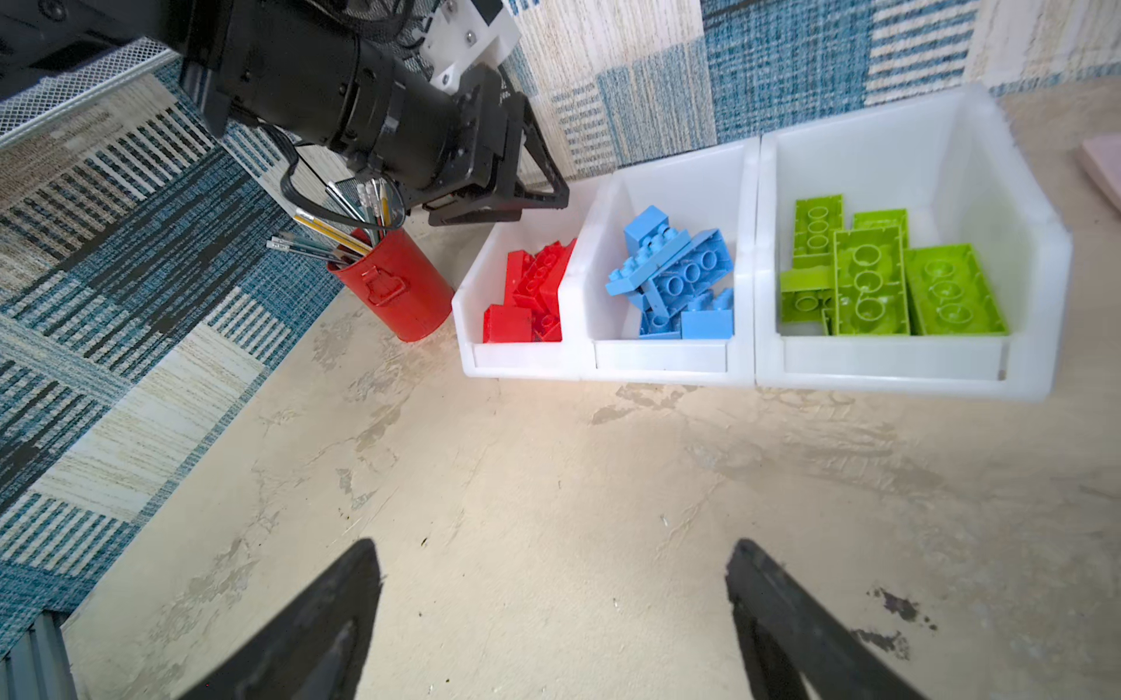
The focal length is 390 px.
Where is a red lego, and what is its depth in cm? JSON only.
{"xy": [508, 322], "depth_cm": 34.8}
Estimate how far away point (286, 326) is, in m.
0.690
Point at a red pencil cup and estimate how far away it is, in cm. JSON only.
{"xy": [394, 280], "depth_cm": 43.5}
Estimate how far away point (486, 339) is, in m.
0.356
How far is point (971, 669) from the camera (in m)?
0.161
